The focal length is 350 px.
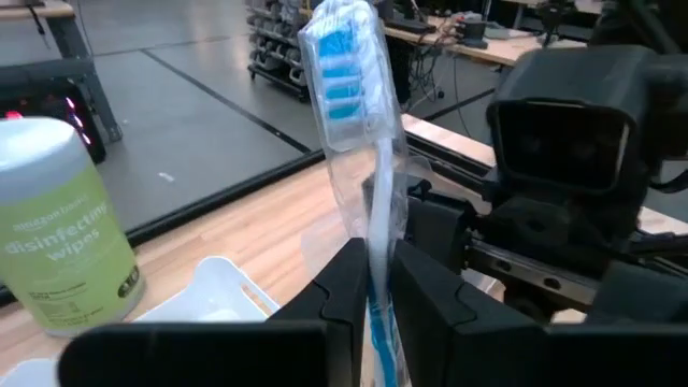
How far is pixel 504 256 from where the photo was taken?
161 mm

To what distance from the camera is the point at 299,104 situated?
3156 mm

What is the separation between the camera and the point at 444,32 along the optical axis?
204.0 cm

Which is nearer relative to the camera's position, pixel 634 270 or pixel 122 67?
pixel 634 270

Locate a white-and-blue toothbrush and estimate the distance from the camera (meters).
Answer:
(355,97), 0.110 meters

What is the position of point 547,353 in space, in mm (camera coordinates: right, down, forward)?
(20, 16, 35)

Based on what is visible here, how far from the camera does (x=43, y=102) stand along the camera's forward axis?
2.030 m

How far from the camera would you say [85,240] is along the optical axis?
1.086 feet

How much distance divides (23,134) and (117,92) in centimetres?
349.6

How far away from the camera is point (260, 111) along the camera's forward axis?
300.6 centimetres

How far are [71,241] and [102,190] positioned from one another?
59 millimetres

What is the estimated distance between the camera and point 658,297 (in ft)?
0.348

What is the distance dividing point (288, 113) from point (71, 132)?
109.02 inches

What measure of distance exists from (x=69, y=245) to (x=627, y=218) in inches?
16.34

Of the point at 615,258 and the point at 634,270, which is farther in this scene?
the point at 615,258

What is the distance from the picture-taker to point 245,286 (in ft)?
1.193

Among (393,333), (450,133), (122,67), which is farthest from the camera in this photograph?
(122,67)

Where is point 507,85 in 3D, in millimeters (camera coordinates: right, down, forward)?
(65, -45, 139)
